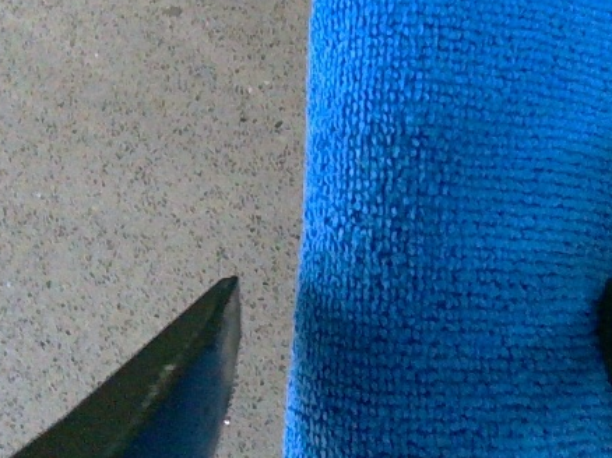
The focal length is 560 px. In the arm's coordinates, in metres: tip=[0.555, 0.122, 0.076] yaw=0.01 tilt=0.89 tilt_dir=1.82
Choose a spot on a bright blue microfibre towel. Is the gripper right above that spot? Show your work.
Bright blue microfibre towel: pixel (516, 176)
Going straight down, the gripper lands at: (410, 300)
Gap right in the image ≈ 0.020 m
Gap up in the image ≈ 0.020 m
Image right, in the arm's axes = (cos(yaw), sin(yaw)) = (cos(0.01), sin(0.01)) = (1.000, 0.010)
Image up, in the arm's axes = (-sin(yaw), cos(yaw)) = (-0.010, 1.000)
Move = gap right * image right + gap up * image up = 0.020 * (1.000, 0.010) + 0.020 * (-0.010, 1.000) = (0.020, 0.020) m
Target = tip + move = (0.555, 0.122) + (0.020, 0.020) = (0.575, 0.142) m
Distance to move = sqrt(0.020^2 + 0.020^2) = 0.028 m
Lined up (within 0.02 m)? 0.028 >= 0.02, so no
